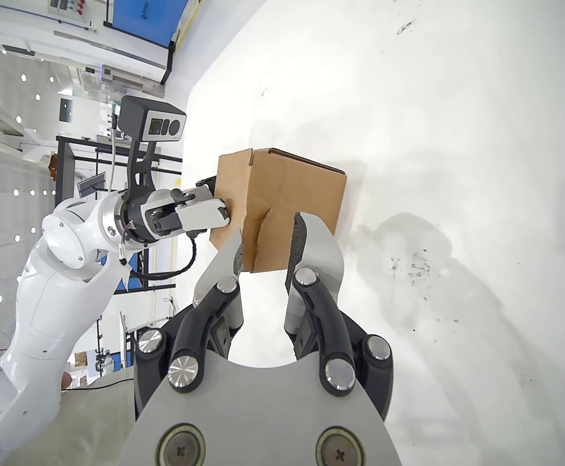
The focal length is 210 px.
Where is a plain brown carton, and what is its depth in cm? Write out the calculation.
Pixel: (263, 186)
Endpoints: (270, 270), (284, 151)
Size in pixels = √((284 - 270)² + (270 - 151)²) = 120 px
True size ≈ 8.6 cm
Depth = focal length · true size / size in pixels = 210 · 8.6 / 120 = 15.1 cm
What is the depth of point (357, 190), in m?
0.168
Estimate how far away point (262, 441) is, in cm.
4.6
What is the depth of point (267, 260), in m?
0.156
